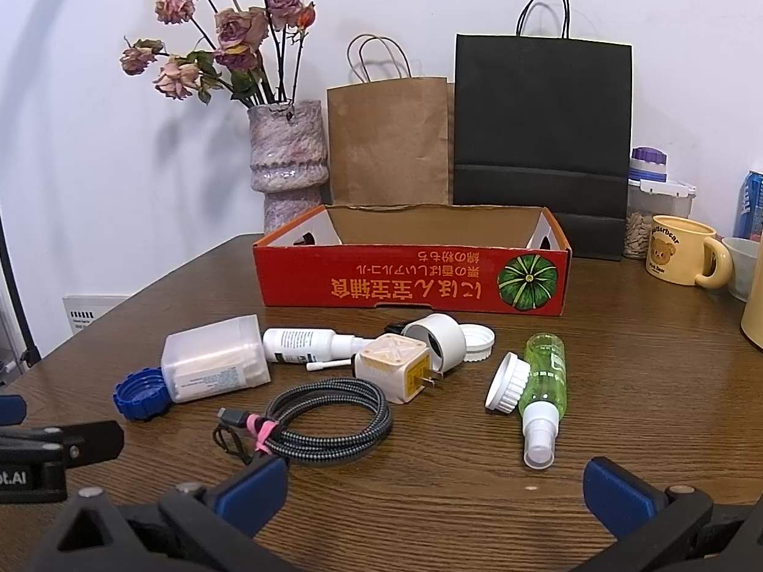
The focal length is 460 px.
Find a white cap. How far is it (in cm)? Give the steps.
Location: (506, 382)
Opposite edges: (496, 412), (520, 358)
Size in pixels = sqrt((520 - 496)^2 + (412 - 358)^2) = 59 px
Physical size: about 3.9 cm
Distance from the camera = focal length * physical size / size in pixels = 460 * 3.9 / 59 = 30.4 cm
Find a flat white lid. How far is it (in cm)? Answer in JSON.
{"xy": [479, 339], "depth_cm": 37.5}
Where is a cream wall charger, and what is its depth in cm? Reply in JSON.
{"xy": [393, 370], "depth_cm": 31.1}
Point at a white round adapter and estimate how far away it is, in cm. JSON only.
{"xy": [439, 339], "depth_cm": 32.9}
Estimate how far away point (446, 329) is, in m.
0.34
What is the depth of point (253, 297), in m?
0.51
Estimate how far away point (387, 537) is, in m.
0.22
